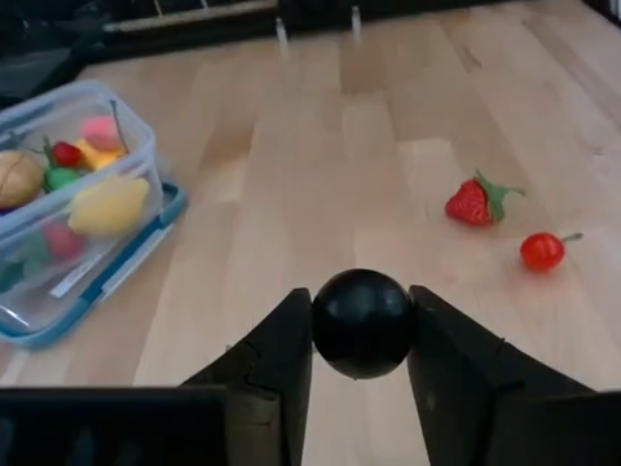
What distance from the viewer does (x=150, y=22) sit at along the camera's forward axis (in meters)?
0.693

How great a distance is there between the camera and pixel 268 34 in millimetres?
610

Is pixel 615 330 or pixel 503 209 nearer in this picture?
pixel 615 330

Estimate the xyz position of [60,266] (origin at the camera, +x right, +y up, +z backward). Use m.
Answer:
(-0.181, -0.024, -0.306)

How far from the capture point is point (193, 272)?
30.4 cm

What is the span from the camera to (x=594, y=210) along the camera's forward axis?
28.5 centimetres

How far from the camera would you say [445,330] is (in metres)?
0.078

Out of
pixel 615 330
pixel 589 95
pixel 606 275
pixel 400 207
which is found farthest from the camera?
pixel 589 95

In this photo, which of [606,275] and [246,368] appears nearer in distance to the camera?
[246,368]

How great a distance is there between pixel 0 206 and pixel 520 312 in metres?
0.372

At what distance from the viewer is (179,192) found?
36.0 cm

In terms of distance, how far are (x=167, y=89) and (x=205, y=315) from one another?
367 millimetres

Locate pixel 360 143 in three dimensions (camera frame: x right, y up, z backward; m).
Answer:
(0.046, 0.083, -0.387)

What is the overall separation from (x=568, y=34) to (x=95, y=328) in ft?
1.859

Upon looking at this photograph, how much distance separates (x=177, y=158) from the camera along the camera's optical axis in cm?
41.8

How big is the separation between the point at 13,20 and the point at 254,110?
3398 mm

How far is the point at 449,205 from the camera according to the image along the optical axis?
301 mm
